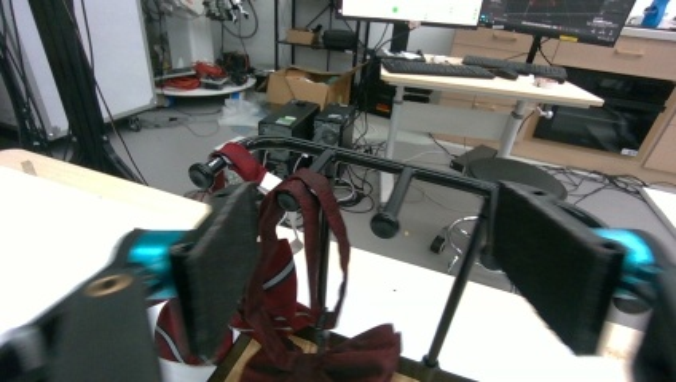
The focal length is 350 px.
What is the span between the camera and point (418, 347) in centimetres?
30.4

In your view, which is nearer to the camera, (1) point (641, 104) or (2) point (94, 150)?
(2) point (94, 150)

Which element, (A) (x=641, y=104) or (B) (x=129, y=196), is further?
(A) (x=641, y=104)

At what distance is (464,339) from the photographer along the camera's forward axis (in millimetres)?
318

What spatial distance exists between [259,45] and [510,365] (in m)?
3.155

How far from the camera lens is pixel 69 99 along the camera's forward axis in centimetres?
110.7

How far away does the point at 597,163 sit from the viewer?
2153 mm

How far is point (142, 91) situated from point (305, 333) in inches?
91.53

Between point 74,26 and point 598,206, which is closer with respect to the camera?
point 74,26

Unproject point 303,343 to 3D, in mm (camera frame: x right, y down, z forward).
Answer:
(-28, 126, 286)

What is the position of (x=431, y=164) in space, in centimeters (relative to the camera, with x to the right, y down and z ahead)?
(56.7, -16.2, 209.0)

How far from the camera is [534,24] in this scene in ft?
4.524

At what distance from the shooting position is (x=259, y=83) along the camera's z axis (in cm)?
292.6

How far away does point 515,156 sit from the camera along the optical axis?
2310 mm

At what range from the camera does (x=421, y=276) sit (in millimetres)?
400

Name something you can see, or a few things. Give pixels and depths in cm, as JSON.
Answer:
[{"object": "top bar", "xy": [383, 163], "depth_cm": 18.3}]

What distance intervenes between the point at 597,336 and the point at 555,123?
2.502 meters

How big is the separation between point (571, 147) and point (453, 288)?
7.954ft
